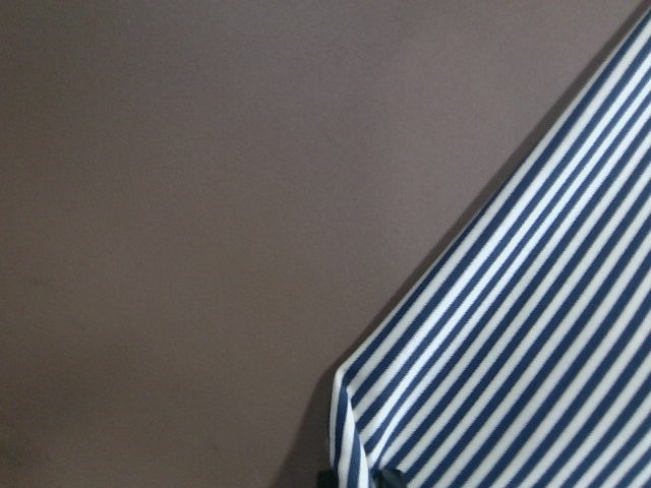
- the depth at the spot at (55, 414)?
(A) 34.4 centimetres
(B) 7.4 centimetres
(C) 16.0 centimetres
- C
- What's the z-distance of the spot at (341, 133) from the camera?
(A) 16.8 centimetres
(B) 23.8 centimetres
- A
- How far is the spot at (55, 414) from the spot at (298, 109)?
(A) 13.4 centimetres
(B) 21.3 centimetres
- A
